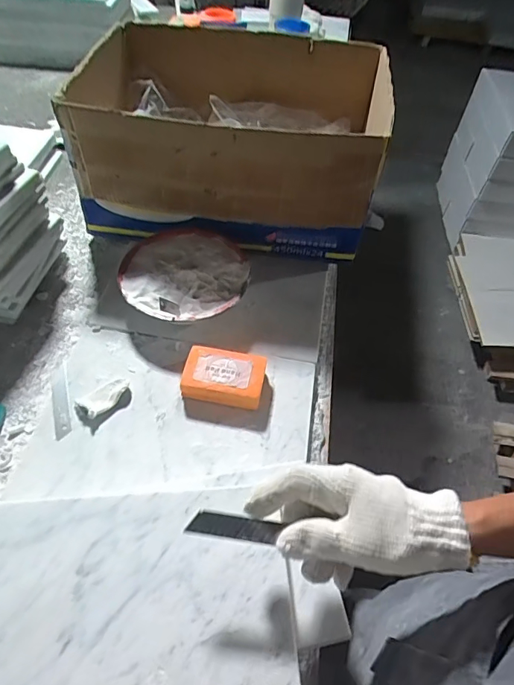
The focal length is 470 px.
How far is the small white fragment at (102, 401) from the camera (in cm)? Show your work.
Edges: (77, 408), (127, 380)
Physical span ≈ 6.7 cm
Span in pixels = √((127 - 77)² + (408 - 380)²) = 57 px
Distance = focal length · physical span / span in pixels = 470 · 6.7 / 57 = 55.2 cm
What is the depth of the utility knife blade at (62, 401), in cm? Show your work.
Edges: (57, 368), (64, 437)
Physical span ≈ 8.1 cm
Span in pixels = √((64 - 57)² + (437 - 368)²) = 69 px
Distance = focal length · physical span / span in pixels = 470 · 8.1 / 69 = 55.2 cm
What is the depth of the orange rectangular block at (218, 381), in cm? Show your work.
Edges: (183, 370), (263, 384)
Physical span ≈ 9.7 cm
Span in pixels = √((263 - 183)² + (384 - 370)²) = 81 px
Distance = focal length · physical span / span in pixels = 470 · 9.7 / 81 = 56.3 cm
